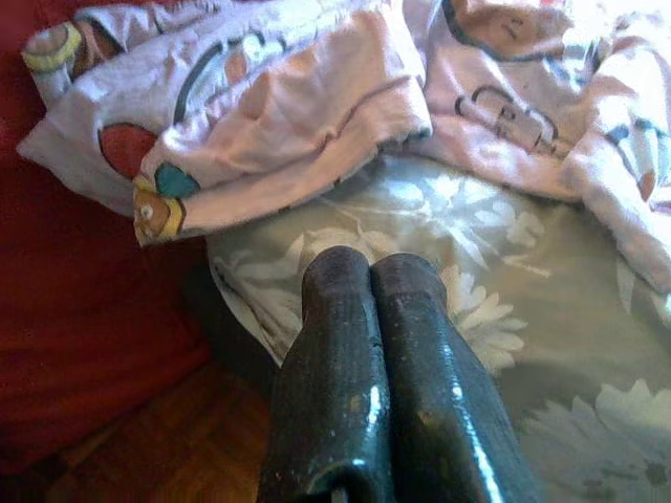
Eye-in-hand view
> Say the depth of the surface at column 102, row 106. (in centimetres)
40.9 cm
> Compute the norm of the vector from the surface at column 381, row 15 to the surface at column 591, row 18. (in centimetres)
22.8 cm
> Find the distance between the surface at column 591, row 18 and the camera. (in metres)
0.420 m
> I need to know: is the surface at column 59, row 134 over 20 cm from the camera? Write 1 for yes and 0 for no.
1
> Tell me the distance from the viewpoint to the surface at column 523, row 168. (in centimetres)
36.3 cm
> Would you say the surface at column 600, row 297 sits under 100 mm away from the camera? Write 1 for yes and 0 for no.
0
